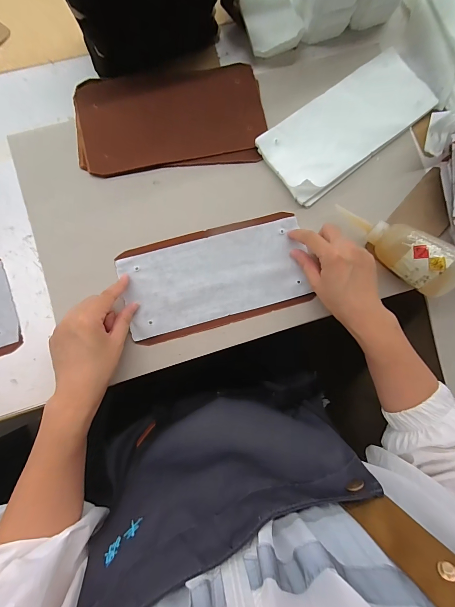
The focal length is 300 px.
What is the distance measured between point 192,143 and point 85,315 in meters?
0.278

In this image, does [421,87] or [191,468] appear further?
[421,87]

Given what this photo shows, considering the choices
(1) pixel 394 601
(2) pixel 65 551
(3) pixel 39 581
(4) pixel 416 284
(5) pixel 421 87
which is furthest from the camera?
(5) pixel 421 87

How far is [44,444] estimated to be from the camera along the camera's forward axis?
306 millimetres

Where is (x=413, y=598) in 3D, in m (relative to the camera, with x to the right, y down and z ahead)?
(0.108, 0.171, 0.172)

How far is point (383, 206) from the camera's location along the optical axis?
0.426 metres

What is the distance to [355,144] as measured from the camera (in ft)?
1.371

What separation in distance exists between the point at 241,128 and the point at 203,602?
1.624ft

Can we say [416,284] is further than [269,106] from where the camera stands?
No

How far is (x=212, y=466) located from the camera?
29.1 cm

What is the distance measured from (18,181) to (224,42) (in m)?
0.358

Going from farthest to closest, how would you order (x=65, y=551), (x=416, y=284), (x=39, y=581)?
(x=416, y=284) → (x=65, y=551) → (x=39, y=581)

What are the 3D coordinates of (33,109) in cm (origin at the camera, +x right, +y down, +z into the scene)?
(-26.7, -26.7, 41.0)

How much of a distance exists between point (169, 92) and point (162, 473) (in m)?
0.495

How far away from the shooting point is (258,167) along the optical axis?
0.424m

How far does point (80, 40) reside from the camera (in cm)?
42.7

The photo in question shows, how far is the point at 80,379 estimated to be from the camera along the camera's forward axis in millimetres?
313

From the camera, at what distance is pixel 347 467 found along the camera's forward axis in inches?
10.09

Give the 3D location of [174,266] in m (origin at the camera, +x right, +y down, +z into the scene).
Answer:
(-0.070, -0.050, 0.397)

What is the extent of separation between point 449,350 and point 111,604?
0.637m

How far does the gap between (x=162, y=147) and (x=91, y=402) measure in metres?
0.345

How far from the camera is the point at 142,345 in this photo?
1.257 ft

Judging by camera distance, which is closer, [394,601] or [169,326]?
[394,601]
